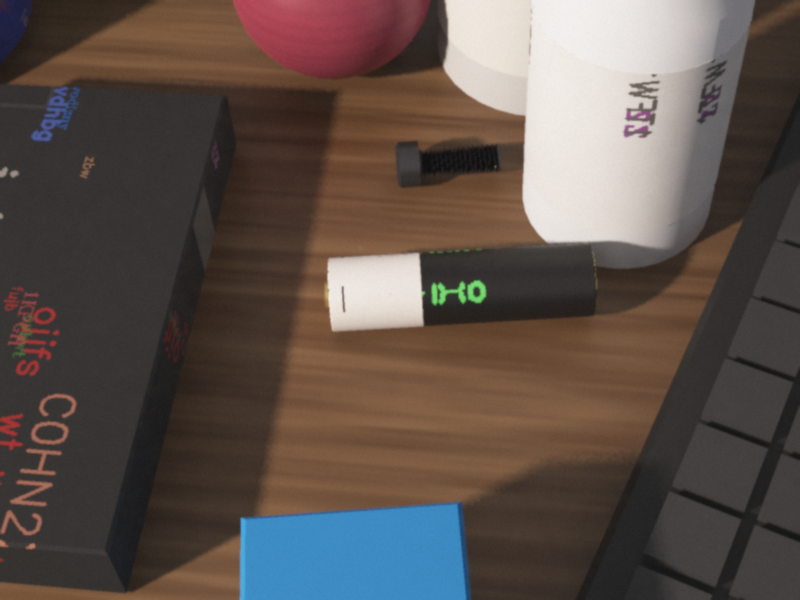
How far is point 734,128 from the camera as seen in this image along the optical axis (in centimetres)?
38.1

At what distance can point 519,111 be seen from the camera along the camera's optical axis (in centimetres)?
38.6

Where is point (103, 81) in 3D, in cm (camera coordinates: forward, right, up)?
(40.2, -8.7, 6.4)

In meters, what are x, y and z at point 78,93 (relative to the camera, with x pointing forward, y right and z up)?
(0.370, -0.087, 0.056)

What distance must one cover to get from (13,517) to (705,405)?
0.154 meters

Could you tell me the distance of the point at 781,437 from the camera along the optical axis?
306mm

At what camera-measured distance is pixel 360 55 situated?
14.59 inches

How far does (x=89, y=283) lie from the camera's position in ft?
1.088

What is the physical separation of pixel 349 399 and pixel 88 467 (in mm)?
66

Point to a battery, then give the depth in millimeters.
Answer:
(461,287), 332 millimeters

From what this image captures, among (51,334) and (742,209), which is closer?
(51,334)

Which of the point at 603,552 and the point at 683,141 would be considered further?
the point at 683,141

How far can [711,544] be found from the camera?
289 millimetres

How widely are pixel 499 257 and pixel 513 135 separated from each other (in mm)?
60

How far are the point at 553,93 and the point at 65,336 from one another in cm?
12.7

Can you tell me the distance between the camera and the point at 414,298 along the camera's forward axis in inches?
13.07

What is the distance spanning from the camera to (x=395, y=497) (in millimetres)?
317

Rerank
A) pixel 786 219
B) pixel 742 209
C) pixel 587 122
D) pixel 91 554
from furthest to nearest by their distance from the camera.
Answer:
1. pixel 742 209
2. pixel 786 219
3. pixel 587 122
4. pixel 91 554
